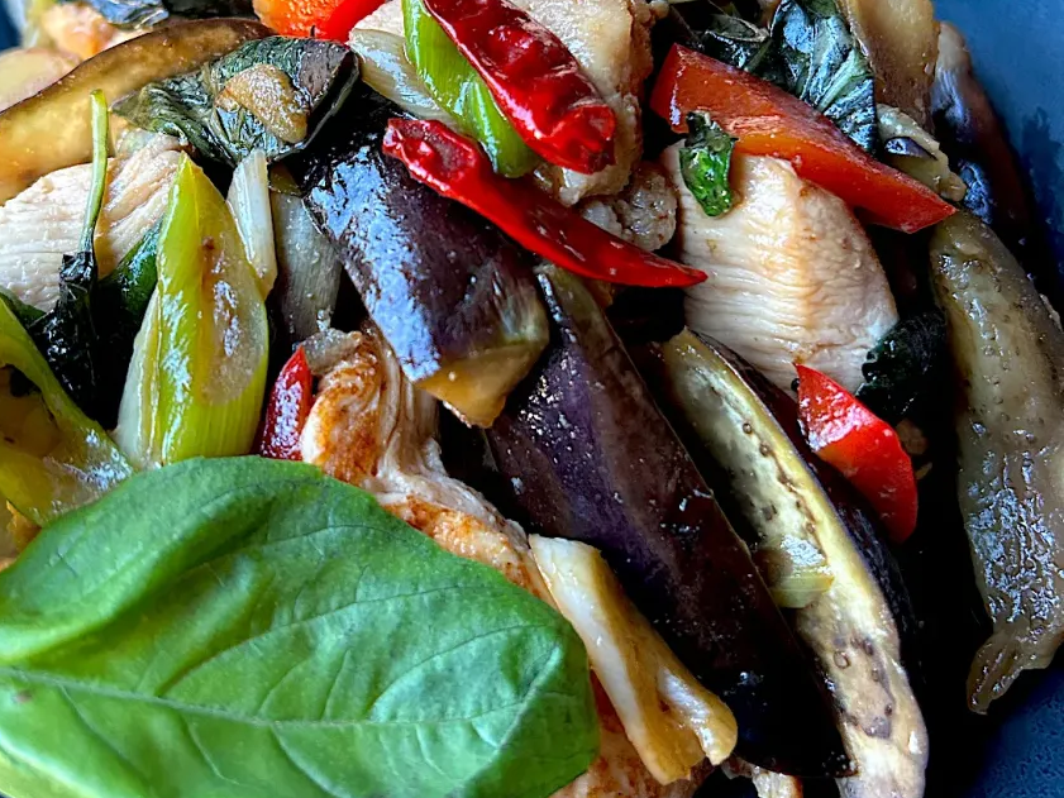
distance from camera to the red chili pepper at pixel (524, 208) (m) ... 0.240
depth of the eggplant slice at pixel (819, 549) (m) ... 0.244
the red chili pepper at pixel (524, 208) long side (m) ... 0.042
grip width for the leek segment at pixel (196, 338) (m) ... 0.015
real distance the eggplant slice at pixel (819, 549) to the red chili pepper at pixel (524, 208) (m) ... 0.056
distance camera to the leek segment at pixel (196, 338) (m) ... 0.241
